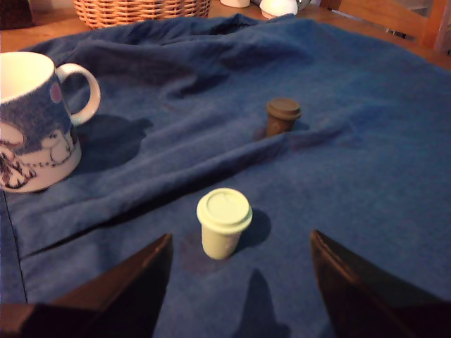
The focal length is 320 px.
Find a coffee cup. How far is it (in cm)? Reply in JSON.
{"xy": [35, 120], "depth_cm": 22.0}
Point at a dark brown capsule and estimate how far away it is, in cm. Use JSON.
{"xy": [282, 116], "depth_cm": 31.0}
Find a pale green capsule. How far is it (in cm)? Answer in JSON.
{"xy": [224, 222], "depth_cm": 19.6}
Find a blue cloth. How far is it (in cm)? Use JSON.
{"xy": [352, 176], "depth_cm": 30.5}
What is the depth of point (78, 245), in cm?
21.6
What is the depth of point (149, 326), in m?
0.10
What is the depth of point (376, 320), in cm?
7.8
